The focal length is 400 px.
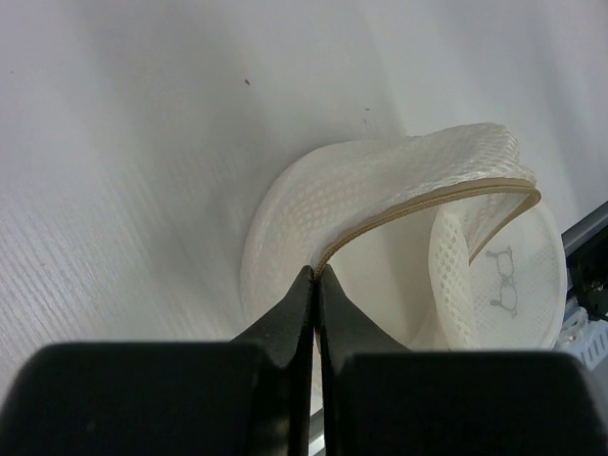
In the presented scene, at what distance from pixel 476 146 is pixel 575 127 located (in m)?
0.275

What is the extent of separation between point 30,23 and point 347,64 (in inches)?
6.90

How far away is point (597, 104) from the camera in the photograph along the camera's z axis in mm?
382

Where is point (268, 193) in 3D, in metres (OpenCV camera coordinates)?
(-0.021, -0.020, 0.239)

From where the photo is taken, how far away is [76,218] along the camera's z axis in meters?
0.203

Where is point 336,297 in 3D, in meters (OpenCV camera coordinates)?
(0.009, 0.019, 0.109)

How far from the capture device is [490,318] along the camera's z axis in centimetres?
29.8

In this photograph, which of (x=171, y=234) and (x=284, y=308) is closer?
(x=284, y=308)

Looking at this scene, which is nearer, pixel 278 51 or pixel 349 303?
pixel 349 303

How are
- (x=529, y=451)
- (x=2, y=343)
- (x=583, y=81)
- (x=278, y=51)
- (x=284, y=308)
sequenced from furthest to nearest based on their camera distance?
1. (x=583, y=81)
2. (x=278, y=51)
3. (x=2, y=343)
4. (x=284, y=308)
5. (x=529, y=451)

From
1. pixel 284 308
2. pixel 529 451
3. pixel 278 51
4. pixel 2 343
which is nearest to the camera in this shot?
pixel 529 451

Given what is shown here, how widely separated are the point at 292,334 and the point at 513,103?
13.03 inches

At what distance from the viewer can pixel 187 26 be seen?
222 millimetres

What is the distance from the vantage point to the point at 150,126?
215 mm

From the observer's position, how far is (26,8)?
19.2 cm

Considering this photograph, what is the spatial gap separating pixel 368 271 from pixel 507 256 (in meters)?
0.131

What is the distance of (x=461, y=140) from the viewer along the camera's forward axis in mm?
176

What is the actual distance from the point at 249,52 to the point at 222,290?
14.1 cm

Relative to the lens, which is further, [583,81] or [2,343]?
[583,81]

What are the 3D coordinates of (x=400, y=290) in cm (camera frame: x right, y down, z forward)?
(6.4, 4.2, 26.7)

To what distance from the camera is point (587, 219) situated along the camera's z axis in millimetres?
378

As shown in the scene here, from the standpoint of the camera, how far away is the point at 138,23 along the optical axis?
0.212m

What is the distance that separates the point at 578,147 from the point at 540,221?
0.108 meters
